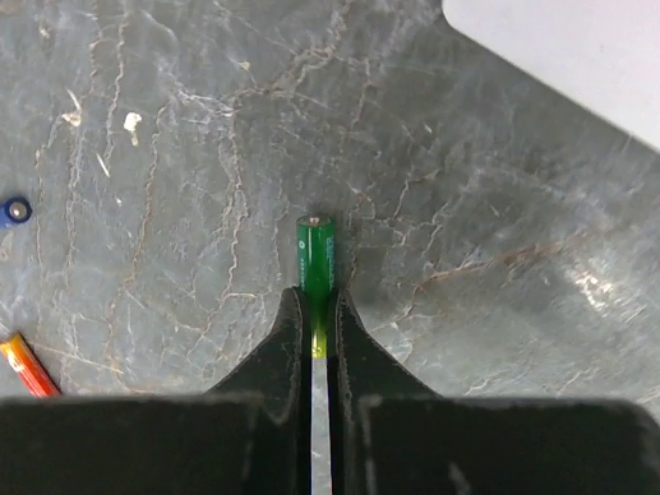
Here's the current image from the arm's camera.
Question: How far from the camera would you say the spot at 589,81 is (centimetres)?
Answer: Roughly 9.8 centimetres

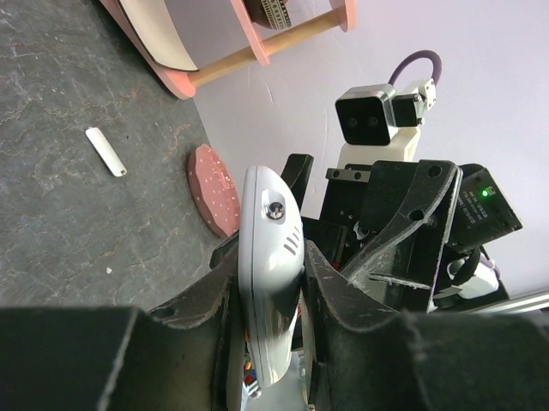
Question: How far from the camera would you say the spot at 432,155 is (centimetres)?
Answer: Roughly 75.4 centimetres

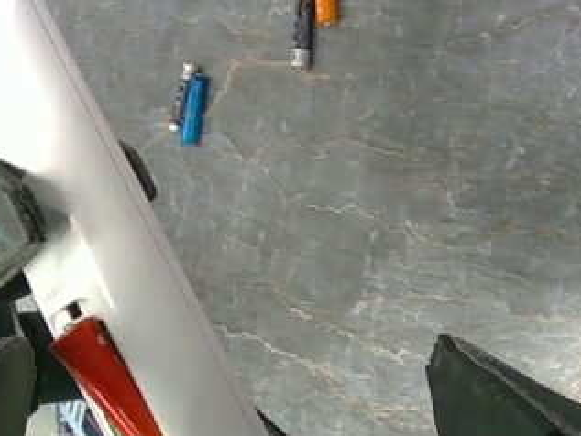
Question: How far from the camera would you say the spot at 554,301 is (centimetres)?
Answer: Roughly 28.6 centimetres

